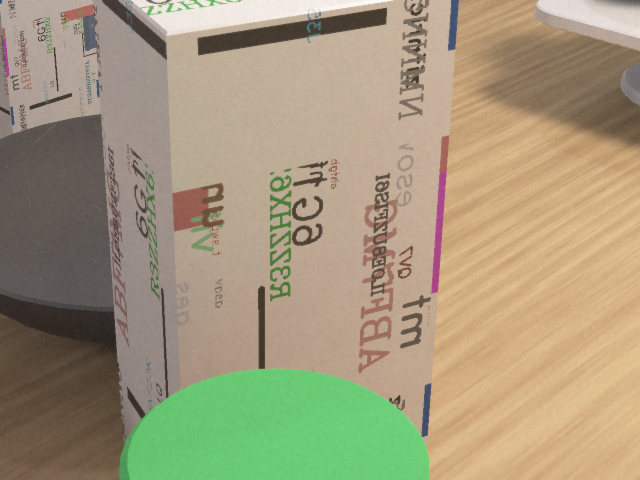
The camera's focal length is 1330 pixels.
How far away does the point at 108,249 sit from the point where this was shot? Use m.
0.596
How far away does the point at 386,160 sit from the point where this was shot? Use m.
0.402
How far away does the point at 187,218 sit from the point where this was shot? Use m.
0.378
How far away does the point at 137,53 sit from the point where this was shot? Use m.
0.373
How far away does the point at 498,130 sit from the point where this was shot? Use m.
0.726
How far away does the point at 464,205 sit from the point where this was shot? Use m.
0.648
